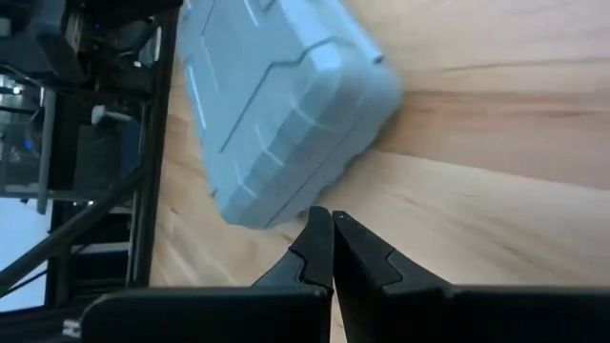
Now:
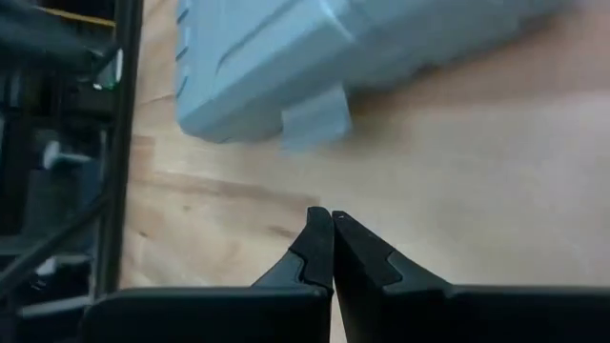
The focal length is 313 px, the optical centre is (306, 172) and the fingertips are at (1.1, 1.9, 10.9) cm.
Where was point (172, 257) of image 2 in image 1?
[197, 240]
